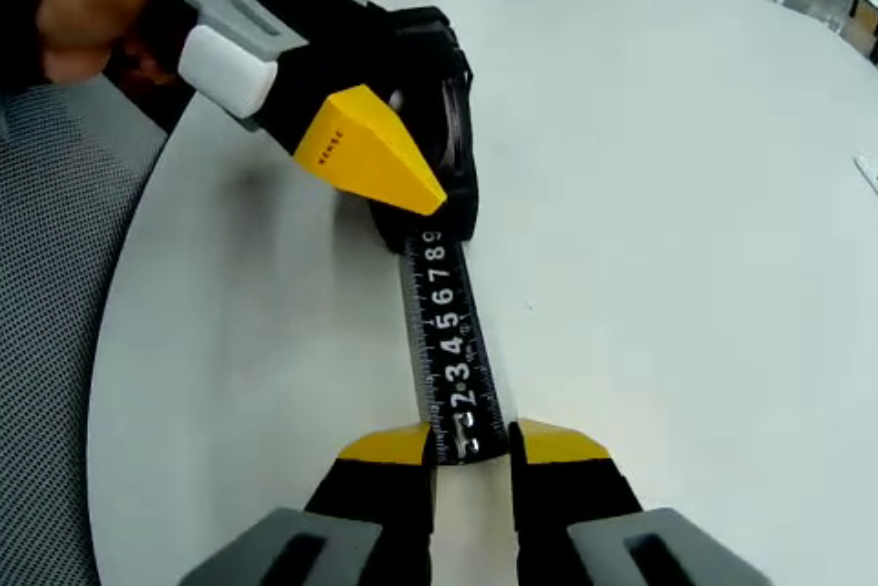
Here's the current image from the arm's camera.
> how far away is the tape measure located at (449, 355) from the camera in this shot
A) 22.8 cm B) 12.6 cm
B) 12.6 cm
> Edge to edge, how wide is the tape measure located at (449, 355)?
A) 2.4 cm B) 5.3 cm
A) 2.4 cm
